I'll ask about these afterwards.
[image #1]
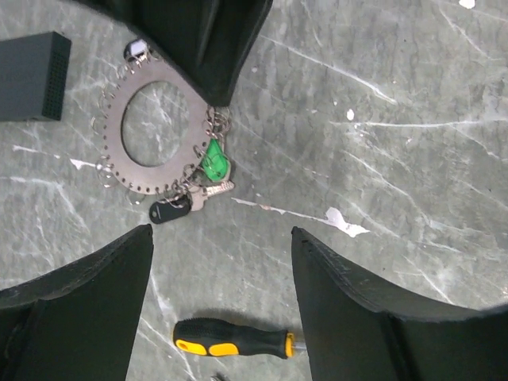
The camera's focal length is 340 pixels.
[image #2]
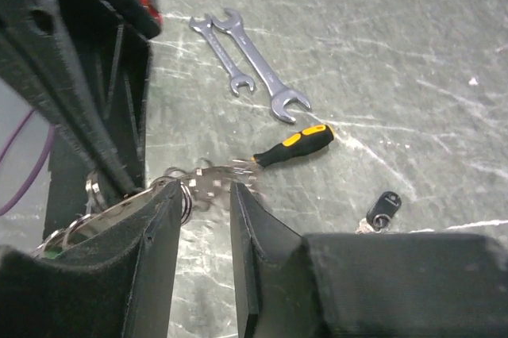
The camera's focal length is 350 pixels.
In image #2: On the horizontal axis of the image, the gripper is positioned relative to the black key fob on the left.
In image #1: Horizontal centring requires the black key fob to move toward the right.
